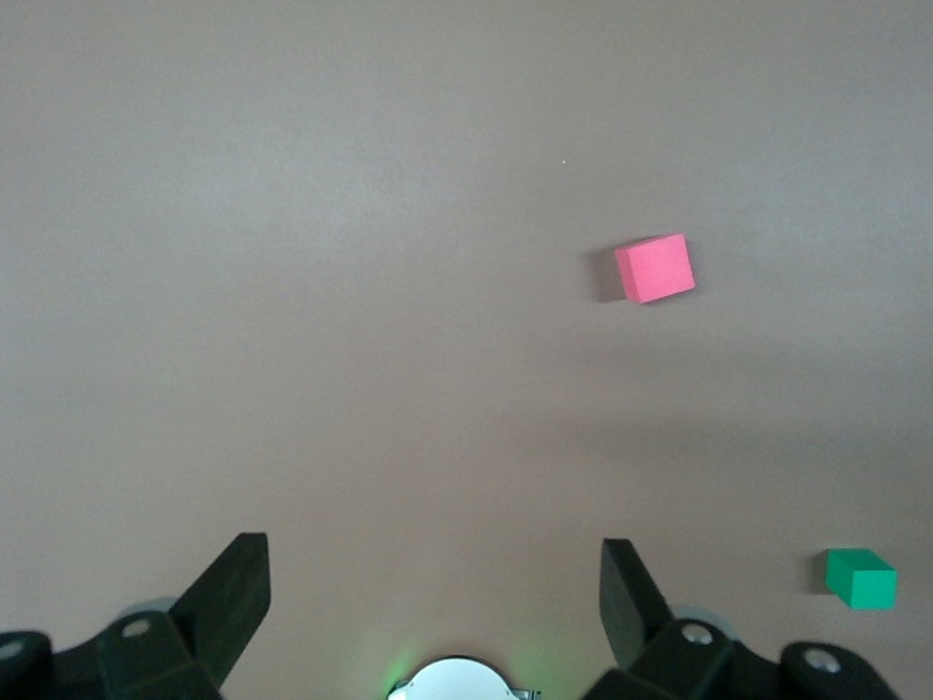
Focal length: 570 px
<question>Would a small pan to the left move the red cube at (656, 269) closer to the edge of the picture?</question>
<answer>yes</answer>
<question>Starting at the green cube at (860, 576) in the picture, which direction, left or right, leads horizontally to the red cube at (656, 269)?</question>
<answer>left</answer>
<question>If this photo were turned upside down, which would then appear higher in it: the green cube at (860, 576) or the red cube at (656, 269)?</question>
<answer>the green cube</answer>
